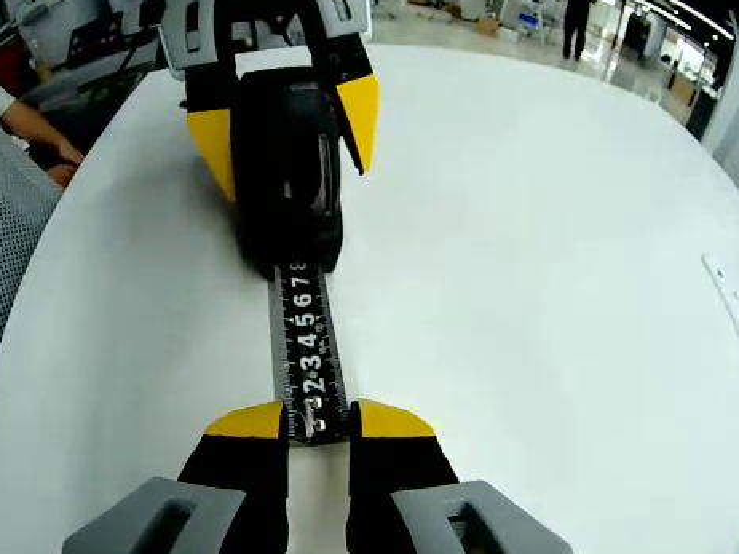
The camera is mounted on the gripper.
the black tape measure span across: 0.024 metres
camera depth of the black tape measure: 0.125 metres
